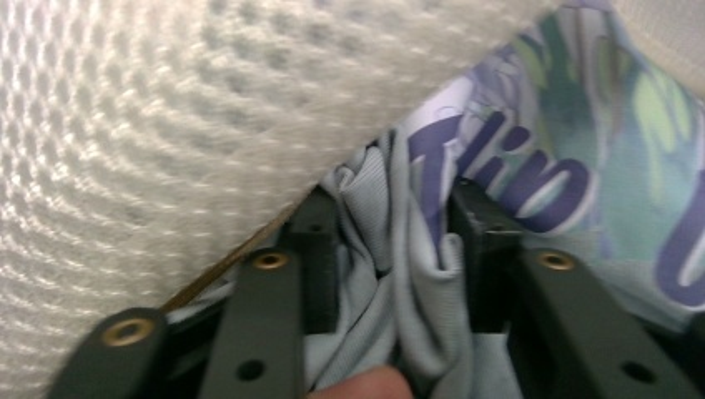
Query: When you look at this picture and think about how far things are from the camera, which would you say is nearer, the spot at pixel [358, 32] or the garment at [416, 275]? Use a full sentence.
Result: Between the spot at pixel [358, 32] and the garment at [416, 275], the one closer to the camera is the spot at pixel [358, 32].
